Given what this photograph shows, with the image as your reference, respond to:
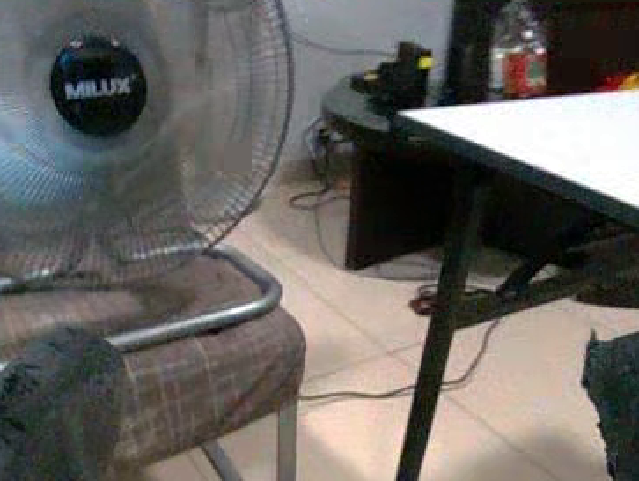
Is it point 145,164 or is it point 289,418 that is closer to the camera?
point 145,164

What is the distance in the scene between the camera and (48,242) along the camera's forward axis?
2.607 ft

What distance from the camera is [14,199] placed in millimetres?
724

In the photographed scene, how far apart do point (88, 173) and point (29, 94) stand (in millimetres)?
92

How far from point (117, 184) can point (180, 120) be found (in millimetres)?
92

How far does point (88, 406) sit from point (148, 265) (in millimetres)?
803

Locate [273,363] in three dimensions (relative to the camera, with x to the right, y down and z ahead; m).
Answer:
(-0.054, 0.145, 0.835)

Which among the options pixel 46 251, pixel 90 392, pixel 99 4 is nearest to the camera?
pixel 90 392

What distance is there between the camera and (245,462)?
1134 millimetres

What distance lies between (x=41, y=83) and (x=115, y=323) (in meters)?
0.272

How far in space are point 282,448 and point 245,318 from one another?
7.54 inches

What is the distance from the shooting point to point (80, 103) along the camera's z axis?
69.1 cm

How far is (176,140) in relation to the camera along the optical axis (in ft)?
2.470

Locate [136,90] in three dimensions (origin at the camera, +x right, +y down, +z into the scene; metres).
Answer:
(-0.179, -0.144, 0.712)

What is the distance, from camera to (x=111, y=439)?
0.097 metres

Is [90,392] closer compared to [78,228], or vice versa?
[90,392]

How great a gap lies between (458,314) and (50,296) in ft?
1.566

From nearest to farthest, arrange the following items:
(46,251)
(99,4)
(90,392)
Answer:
(90,392)
(99,4)
(46,251)

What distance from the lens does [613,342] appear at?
0.304 feet

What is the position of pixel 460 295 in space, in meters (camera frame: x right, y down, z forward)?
(0.148, 0.059, 0.758)

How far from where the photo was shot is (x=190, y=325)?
81.2cm

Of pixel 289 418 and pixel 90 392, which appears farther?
pixel 289 418

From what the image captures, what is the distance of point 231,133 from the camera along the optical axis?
2.583 ft
